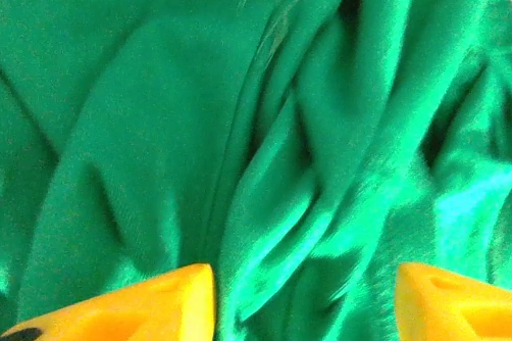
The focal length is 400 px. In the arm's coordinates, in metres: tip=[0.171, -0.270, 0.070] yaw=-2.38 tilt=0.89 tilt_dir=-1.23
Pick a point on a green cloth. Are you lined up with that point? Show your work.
Green cloth: at (292, 90)
Where the gripper would land, going straight down: (274, 284)
Offset right in the image ≈ 0.003 m
Offset up in the image ≈ 0.057 m
Image right, in the arm's axes = (cos(yaw), sin(yaw)) = (cos(-2.38), sin(-2.38)) = (-0.724, -0.690)
Image up, in the arm's axes = (-sin(yaw), cos(yaw)) = (0.690, -0.724)
Move = offset right * image right + offset up * image up = 0.003 * (-0.724, -0.690) + 0.057 * (0.690, -0.724) = (0.037, -0.043) m
Target = tip + move = (0.171, -0.270) + (0.037, -0.043) = (0.208, -0.313) m
Distance to move = sqrt(0.037^2 + (-0.043)^2) = 0.057 m
Lined up (within 0.02 m)? 0.057 >= 0.02, so no
